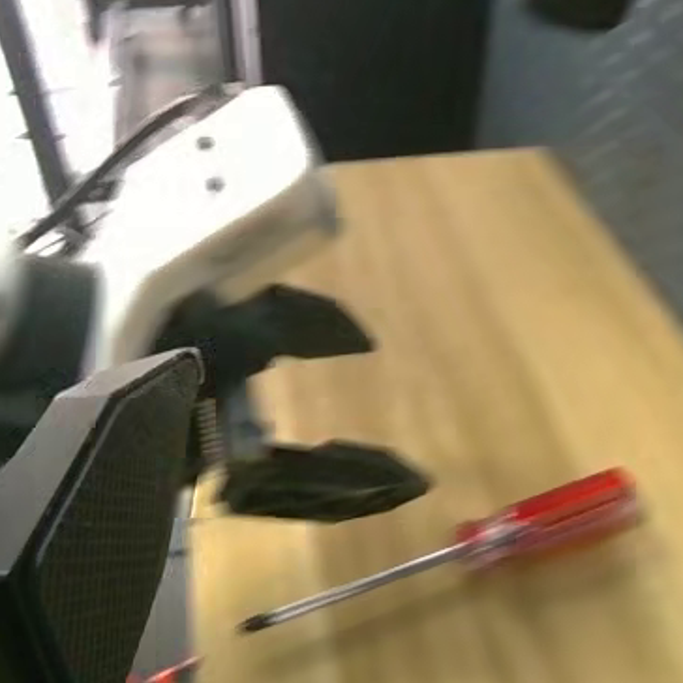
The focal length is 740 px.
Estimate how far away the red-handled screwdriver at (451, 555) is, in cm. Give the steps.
Physical size ≈ 17.2 cm
Endpoints: (238, 627), (635, 494)
Apparent size = √((635 - 238)² + (627 - 494)²) = 419 px
Depth = focal length · physical size / apparent size = 740 · 17.2 / 419 = 30.4 cm
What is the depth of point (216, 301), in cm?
19.5
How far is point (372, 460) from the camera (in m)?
0.231
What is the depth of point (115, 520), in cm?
7.6
